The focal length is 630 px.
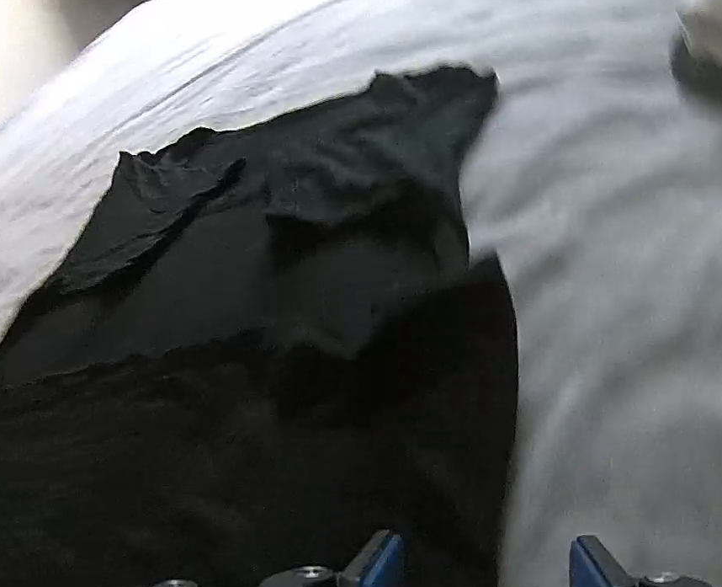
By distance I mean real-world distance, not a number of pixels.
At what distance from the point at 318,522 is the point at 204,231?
249mm

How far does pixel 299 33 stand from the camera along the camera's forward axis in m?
0.726

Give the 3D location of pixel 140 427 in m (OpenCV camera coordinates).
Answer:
(-0.104, 0.058, 0.274)

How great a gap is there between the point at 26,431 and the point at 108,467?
9.5cm

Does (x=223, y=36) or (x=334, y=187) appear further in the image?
(x=223, y=36)

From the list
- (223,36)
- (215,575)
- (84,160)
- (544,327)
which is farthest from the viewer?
(223,36)

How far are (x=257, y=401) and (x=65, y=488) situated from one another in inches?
4.42

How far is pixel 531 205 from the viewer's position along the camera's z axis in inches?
11.43

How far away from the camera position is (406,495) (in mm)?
186

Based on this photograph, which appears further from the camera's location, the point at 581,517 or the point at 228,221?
the point at 228,221

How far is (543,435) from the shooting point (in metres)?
0.190

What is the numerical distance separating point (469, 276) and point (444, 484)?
3.01 inches

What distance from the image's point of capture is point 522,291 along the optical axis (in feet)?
0.805

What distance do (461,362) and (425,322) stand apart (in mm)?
20

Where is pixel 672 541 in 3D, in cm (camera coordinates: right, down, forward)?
(8.4, 6.7, 14.5)

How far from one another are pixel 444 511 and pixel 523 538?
2.5 centimetres

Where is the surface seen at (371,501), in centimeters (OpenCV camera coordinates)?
(0.2, 6.5, 19.1)

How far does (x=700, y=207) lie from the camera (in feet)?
0.809

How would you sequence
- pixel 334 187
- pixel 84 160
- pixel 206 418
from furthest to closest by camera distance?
pixel 84 160 > pixel 334 187 > pixel 206 418

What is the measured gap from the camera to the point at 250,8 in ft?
3.329

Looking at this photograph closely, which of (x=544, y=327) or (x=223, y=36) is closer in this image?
(x=544, y=327)

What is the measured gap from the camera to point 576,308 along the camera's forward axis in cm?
22.8

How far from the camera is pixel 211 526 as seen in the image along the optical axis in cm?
21.2
